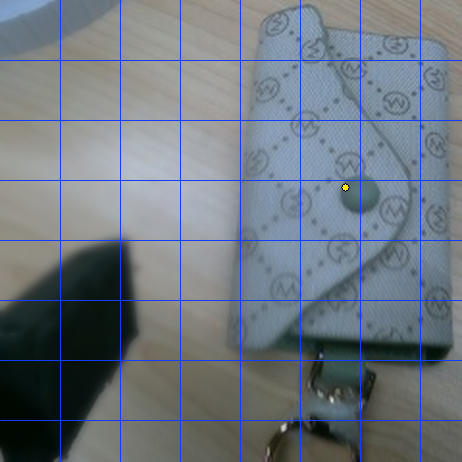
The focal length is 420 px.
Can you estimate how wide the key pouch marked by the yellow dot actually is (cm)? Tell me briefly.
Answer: The width of the key pouch marked by the yellow dot is 6.0 cm.
